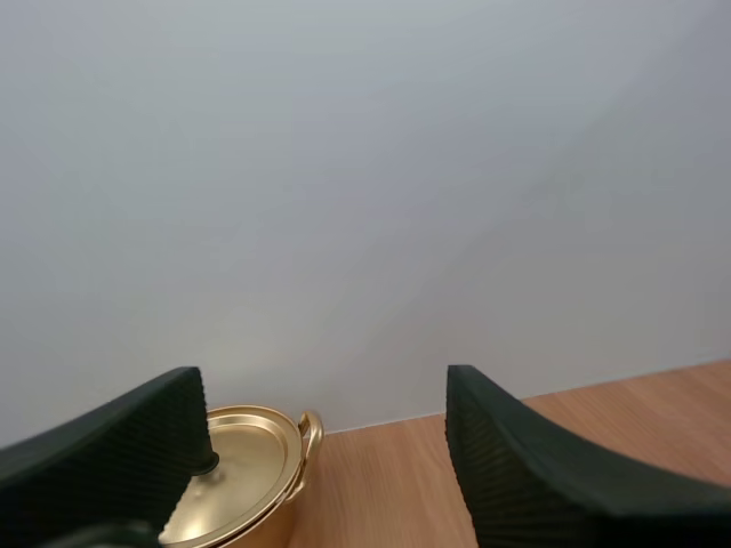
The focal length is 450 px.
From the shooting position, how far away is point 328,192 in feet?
1.386

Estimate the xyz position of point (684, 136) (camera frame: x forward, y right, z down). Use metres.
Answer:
(0.444, 0.314, -0.138)

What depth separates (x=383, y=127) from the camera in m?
0.407

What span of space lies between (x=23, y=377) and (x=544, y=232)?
558 mm

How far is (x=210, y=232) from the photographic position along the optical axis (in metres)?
0.422

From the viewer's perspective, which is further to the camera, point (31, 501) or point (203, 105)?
point (203, 105)

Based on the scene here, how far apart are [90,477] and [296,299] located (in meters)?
0.384

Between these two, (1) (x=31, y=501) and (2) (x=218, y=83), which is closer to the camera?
(1) (x=31, y=501)

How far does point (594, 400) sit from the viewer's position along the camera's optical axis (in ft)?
1.659

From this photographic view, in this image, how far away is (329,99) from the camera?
393mm

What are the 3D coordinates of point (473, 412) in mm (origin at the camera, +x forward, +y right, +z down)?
(95, 21, 30)

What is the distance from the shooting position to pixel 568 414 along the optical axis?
48.9cm

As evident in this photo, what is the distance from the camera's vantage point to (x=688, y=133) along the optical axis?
1.455 feet

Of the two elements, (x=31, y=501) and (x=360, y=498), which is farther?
(x=360, y=498)

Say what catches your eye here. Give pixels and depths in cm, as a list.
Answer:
- lid (246, 457): 38.7 cm
- gold pot (256, 508): 32.9 cm

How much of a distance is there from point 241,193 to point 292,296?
11.4cm

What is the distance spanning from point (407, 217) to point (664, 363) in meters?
0.374

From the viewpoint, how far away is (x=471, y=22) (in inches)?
15.22
